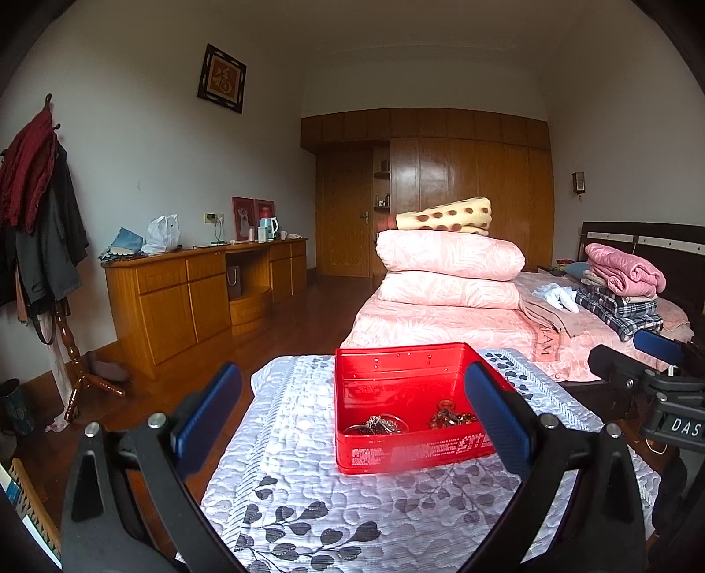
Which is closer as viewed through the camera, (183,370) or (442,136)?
(183,370)

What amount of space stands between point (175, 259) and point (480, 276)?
1627 millimetres

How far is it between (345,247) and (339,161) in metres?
1.425

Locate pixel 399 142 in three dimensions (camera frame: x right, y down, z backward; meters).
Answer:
(0.628, -2.022, -3.297)

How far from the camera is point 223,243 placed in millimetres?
2229

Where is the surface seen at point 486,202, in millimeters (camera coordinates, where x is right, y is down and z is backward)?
(595, -390, -1070)

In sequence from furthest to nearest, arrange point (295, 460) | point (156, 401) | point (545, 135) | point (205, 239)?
point (545, 135) > point (205, 239) > point (156, 401) > point (295, 460)

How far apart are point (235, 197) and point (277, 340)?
5.164 ft

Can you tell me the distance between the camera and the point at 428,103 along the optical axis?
3.053 meters

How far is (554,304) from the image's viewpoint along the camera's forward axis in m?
1.025

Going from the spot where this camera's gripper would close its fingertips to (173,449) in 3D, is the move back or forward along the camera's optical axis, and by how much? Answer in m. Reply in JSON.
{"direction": "back", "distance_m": 0.074}

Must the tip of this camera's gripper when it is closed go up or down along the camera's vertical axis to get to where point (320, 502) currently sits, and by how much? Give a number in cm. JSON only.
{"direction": "down", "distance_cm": 19.3}

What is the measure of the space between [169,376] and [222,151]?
6.783 ft

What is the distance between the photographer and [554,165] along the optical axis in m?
2.659

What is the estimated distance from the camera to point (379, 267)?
4.163 metres

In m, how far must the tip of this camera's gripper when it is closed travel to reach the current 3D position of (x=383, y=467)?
0.221

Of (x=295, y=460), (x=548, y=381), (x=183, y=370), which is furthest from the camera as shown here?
(x=183, y=370)

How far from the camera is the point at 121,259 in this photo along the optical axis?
3.507 feet

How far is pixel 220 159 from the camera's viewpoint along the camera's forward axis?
84.77 inches

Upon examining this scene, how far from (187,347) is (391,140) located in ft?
11.281

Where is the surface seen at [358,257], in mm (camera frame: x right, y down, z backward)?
(81, -504, -4214)

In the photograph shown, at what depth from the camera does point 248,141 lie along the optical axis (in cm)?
251.3

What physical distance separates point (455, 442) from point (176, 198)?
7.561ft

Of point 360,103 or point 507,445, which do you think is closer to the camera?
point 507,445

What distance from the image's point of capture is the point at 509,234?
125.10 inches

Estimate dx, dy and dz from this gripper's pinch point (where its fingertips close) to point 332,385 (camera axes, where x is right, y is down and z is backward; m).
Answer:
(-0.039, 0.138, -0.339)

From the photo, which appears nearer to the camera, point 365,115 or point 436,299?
point 436,299
